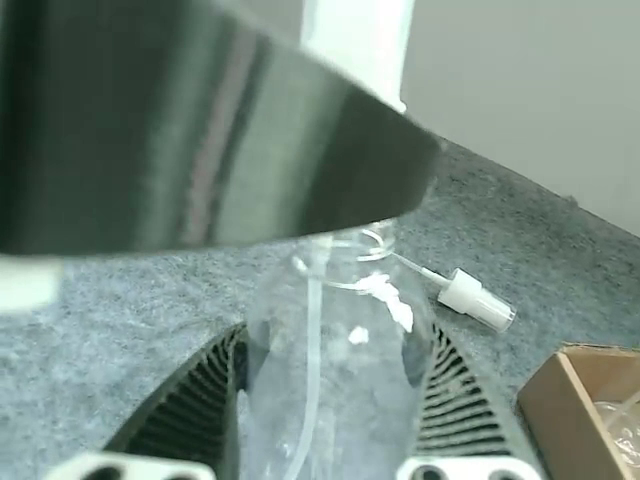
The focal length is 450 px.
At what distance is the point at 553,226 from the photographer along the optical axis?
0.373 meters

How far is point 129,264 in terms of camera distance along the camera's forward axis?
0.238m

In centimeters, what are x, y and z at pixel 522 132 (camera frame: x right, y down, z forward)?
(17.2, -9.8, 40.9)

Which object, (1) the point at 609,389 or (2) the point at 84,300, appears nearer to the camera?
(2) the point at 84,300

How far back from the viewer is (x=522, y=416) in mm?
228

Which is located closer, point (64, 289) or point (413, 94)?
point (64, 289)

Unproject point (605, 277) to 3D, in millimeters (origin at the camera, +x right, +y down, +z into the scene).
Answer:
(204, 27, 338)

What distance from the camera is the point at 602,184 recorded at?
0.395 meters

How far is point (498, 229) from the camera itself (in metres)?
0.351

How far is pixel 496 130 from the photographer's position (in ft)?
1.375

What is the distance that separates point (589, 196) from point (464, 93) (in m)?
0.145

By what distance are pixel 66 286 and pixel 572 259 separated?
33.6 centimetres

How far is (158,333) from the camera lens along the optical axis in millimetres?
213

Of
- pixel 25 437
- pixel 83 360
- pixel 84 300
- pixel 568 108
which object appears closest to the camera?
pixel 25 437

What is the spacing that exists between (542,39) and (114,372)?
384 millimetres

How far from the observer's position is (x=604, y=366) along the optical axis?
225 mm

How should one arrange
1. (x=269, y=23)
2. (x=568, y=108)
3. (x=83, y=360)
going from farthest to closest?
(x=269, y=23), (x=568, y=108), (x=83, y=360)

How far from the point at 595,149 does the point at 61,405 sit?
16.32 inches

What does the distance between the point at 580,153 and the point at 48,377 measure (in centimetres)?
41.2

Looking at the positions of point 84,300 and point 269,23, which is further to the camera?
point 269,23

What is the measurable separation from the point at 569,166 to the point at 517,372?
0.763 ft

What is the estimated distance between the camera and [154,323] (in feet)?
0.712

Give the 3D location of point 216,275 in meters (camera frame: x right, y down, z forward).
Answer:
(-0.063, 0.019, 0.248)
